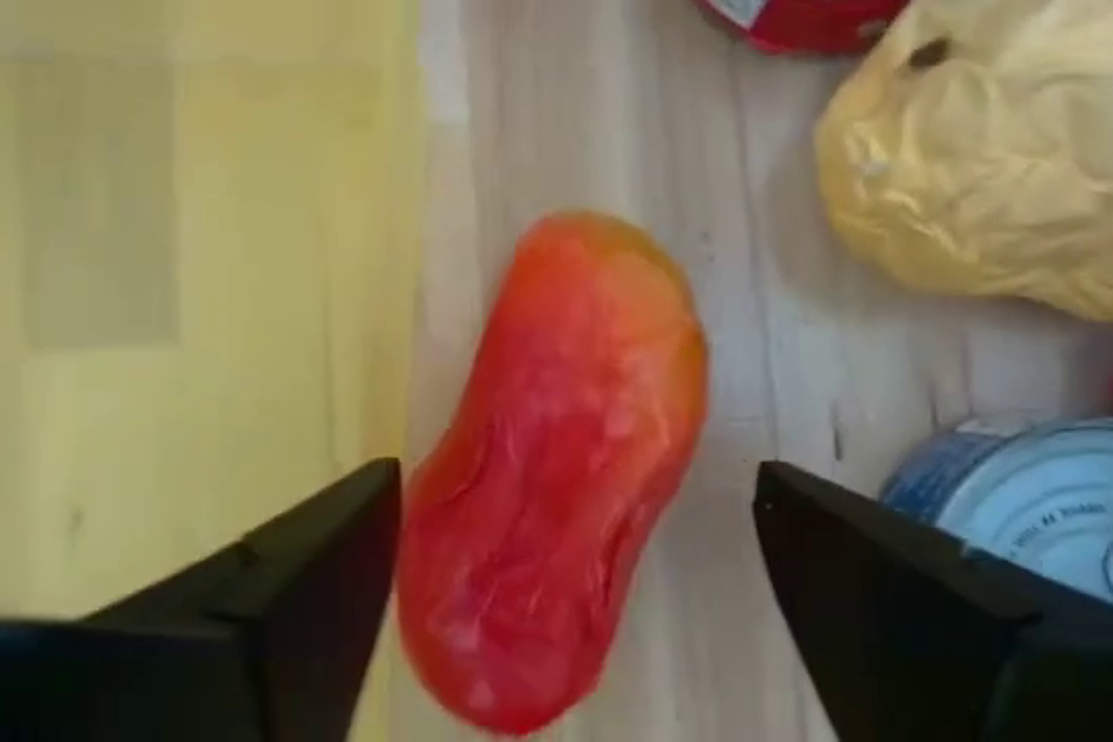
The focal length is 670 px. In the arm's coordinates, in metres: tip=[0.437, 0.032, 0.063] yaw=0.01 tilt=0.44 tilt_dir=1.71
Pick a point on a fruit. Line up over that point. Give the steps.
Fruit: pixel (545, 483)
Going straight down, the gripper lands at: (577, 477)
Offset right in the image ≈ -0.006 m
Offset up in the image ≈ -0.002 m
Image right, in the arm's axes = (cos(yaw), sin(yaw)) = (cos(0.01), sin(0.01)) = (1.000, 0.010)
Image up, in the arm's axes = (-sin(yaw), cos(yaw)) = (-0.010, 1.000)
Move = offset right × image right + offset up × image up = -0.006 × (1.000, 0.010) + (-0.002) × (-0.010, 1.000) = (-0.006, -0.002) m
Goal = tip + move = (0.437, 0.032) + (-0.006, -0.002) = (0.431, 0.030) m
Distance to move = √((-0.006)² + (-0.002)²) = 0.006 m
Lined up to begin with (within 0.02 m)? 0.006 < 0.02, so yes
